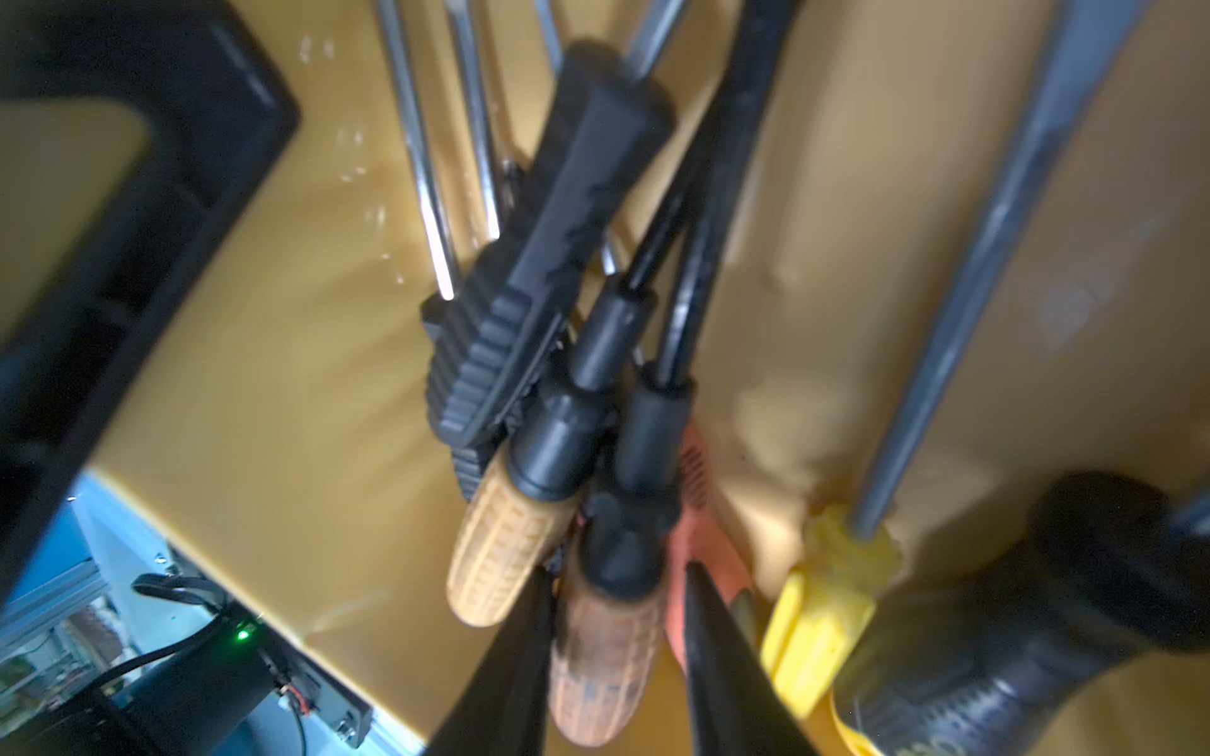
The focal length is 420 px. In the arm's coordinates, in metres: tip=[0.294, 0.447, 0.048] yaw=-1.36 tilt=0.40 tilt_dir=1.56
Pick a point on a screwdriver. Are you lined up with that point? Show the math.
Screwdriver: pixel (608, 654)
Going straight down, the gripper lands at: (604, 610)
Offset right in the picture ≈ 0.005 m
Offset up in the picture ≈ 0.004 m
Picture right, in the arm's axes = (cos(yaw), sin(yaw)) = (cos(-1.36), sin(-1.36)) = (0.209, -0.978)
Picture up, in the arm's axes = (-sin(yaw), cos(yaw)) = (0.978, 0.209)
Move = offset right × picture right + offset up × picture up = 0.005 × (0.209, -0.978) + 0.004 × (0.978, 0.209) = (0.005, -0.004) m
New position = tip + move = (0.294, 0.447) + (0.005, -0.004) = (0.299, 0.443) m
Length of the move = √(0.005² + (-0.004)²) = 0.006 m
Lined up (within 0.02 m)? 0.006 < 0.02, so yes
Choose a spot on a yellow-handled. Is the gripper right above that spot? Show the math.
Yellow-handled: pixel (818, 627)
Going straight down, the gripper lands at: (604, 610)
Offset right in the picture ≈ 0.044 m
Offset up in the picture ≈ 0.000 m
Picture right, in the arm's axes = (cos(yaw), sin(yaw)) = (cos(-1.36), sin(-1.36)) = (0.209, -0.978)
Picture up, in the arm's axes = (-sin(yaw), cos(yaw)) = (0.978, 0.209)
Move = offset right × picture right + offset up × picture up = 0.044 × (0.209, -0.978) + 0.000 × (0.978, 0.209) = (0.009, -0.043) m
New position = tip + move = (0.294, 0.447) + (0.009, -0.043) = (0.303, 0.404) m
Length of the move = √(0.009² + (-0.043)²) = 0.044 m
Lined up (within 0.02 m)? 0.044 ≥ 0.02, so no
